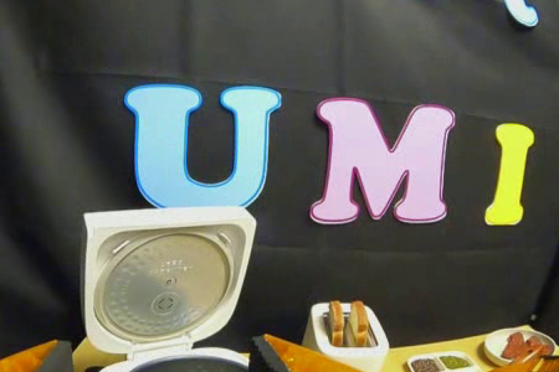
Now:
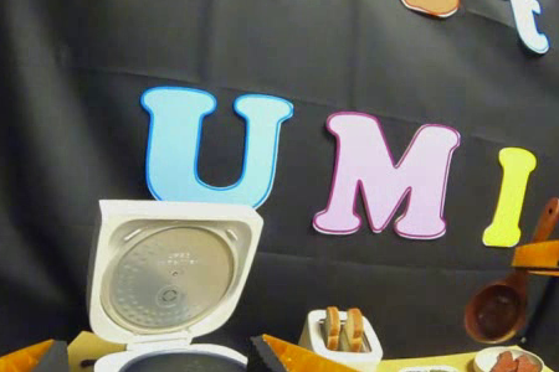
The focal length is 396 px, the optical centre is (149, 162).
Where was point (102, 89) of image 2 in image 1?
[85, 92]
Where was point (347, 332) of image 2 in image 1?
[351, 326]
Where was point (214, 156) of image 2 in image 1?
[203, 153]
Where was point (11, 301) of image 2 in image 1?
[12, 312]
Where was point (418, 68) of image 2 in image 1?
[406, 49]
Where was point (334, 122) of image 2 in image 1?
[325, 109]
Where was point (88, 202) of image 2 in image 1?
[77, 211]
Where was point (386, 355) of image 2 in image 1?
[394, 345]
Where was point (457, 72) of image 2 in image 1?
[447, 50]
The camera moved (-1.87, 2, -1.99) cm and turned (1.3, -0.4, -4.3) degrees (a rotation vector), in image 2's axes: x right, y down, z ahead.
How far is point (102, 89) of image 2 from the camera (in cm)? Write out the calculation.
Match in image 1: (85, 92)
Lens distortion: too large to triangulate
Depth by eye ≈ 88.5 cm
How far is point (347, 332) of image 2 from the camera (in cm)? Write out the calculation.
Match in image 1: (351, 326)
Lens distortion: too large to triangulate
Depth by eye ≈ 54.8 cm
